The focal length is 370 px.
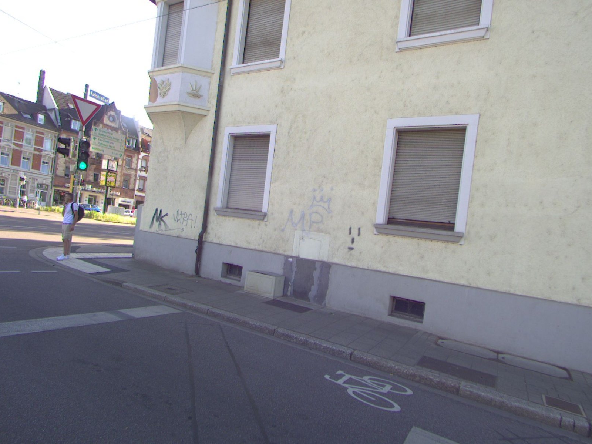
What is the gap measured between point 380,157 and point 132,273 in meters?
6.13

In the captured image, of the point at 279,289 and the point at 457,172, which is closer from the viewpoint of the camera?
the point at 457,172

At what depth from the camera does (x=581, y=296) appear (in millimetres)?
5300

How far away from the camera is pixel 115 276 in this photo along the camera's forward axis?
8035mm

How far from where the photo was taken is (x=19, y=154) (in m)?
50.0

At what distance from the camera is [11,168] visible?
49.0 m

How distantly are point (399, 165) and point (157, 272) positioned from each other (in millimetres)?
6151

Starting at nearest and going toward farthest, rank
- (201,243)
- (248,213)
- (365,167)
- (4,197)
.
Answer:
1. (365,167)
2. (248,213)
3. (201,243)
4. (4,197)

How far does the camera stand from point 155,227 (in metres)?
9.98

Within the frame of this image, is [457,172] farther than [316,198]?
No

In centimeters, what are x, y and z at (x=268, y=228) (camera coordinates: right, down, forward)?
(-61, 14, 808)

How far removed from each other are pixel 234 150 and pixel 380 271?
15.0ft

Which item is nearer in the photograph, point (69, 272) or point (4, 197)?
point (69, 272)

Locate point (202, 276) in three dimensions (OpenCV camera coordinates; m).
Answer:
(-2.29, 1.29, 8.87)

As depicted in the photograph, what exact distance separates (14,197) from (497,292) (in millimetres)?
61094

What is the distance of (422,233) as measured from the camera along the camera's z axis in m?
6.34

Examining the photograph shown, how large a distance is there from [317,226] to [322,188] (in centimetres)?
76

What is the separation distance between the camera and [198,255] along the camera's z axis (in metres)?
8.81

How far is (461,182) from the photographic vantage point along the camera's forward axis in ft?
20.4

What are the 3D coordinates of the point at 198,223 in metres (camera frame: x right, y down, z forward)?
(-2.48, 0.03, 9.18)

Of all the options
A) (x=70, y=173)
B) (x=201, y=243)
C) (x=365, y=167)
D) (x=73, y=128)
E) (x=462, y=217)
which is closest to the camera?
(x=462, y=217)

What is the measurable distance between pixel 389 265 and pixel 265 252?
2.73 m

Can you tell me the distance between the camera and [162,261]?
9.62 m
